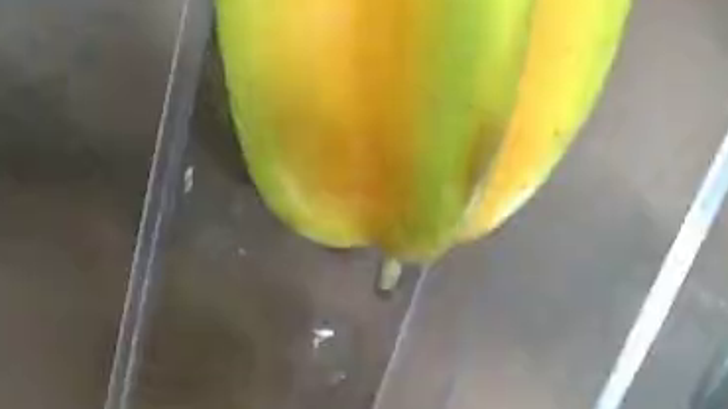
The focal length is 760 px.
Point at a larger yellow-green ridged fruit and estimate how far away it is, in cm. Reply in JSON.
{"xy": [424, 2], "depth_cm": 10.7}
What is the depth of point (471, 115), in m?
0.11
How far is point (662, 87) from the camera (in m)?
0.19
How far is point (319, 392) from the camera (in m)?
0.21
